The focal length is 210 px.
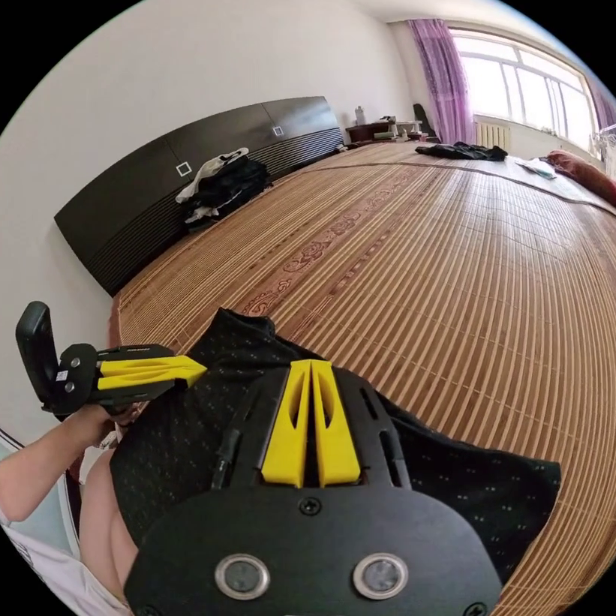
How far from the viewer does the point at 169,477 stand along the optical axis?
149 mm

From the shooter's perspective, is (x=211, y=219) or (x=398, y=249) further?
(x=211, y=219)

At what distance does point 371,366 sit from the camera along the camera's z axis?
20.1 centimetres

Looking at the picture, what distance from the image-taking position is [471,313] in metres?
0.201

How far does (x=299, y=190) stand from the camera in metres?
0.755

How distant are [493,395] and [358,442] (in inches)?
6.83

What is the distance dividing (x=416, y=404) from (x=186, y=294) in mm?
492

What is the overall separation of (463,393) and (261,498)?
0.192m

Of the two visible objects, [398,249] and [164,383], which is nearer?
[164,383]

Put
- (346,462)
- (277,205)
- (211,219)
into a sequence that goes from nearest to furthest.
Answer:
1. (346,462)
2. (277,205)
3. (211,219)

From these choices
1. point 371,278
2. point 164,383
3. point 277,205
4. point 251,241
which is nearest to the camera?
point 164,383

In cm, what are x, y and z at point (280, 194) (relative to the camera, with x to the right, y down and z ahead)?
(-10.8, -45.9, 79.2)

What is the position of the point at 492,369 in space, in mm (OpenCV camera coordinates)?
(181, 54, 152)

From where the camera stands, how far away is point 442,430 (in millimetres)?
137

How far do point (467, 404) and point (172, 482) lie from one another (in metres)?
0.306

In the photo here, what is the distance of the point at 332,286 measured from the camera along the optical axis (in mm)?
302

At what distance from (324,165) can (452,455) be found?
1287mm

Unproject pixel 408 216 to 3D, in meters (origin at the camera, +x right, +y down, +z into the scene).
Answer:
(0.203, -0.192, 0.387)

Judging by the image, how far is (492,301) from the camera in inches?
7.88

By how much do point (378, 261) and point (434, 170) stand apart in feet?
1.922

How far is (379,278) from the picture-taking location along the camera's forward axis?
0.285 m

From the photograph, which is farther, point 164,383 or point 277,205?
point 277,205

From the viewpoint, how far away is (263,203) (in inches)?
30.41
